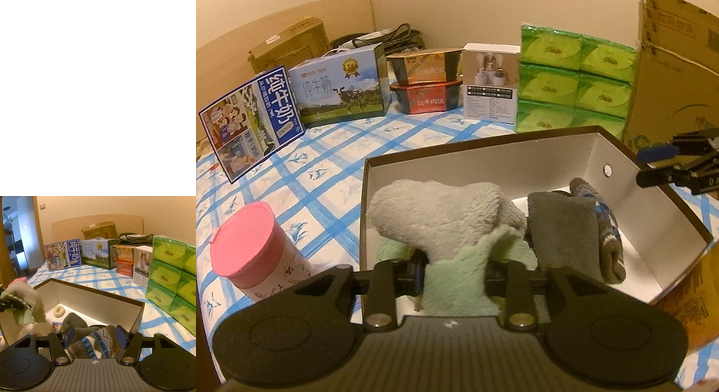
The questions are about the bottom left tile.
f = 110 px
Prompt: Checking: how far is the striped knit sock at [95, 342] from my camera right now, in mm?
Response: 221 mm

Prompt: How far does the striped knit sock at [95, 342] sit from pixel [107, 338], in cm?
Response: 2.8 cm

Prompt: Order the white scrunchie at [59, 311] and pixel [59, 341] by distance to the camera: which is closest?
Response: Pixel [59, 341]

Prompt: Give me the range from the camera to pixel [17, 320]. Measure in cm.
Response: 22.9 cm

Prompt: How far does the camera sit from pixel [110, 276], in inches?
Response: 25.4 in

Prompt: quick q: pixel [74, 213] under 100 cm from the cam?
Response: No

